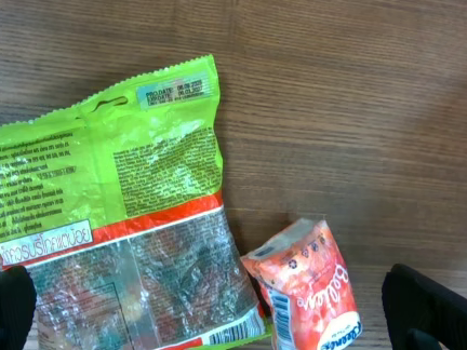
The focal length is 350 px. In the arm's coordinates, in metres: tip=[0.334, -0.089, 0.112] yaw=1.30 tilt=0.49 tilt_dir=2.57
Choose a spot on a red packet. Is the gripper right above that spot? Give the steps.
Red packet: at (297, 267)
Spot straight below the gripper: (180, 225)
Gap right in the image ≈ 0.061 m
Gap up in the image ≈ -0.021 m
Image right, in the arm's axes = (cos(yaw), sin(yaw)) = (cos(1.30), sin(1.30)) = (0.267, 0.964)
Image up, in the arm's axes = (-sin(yaw), cos(yaw)) = (-0.964, 0.267)
Move = gap right × image right + gap up × image up = 0.061 × (0.267, 0.964) + (-0.021) × (-0.964, 0.267) = (0.037, 0.053) m
New position = tip + move = (0.334, -0.089) + (0.037, 0.053) = (0.371, -0.036) m
Distance to move = √(0.037² + 0.053²) = 0.065 m
Lined up (within 0.02 m)? 0.065 ≥ 0.02, so no
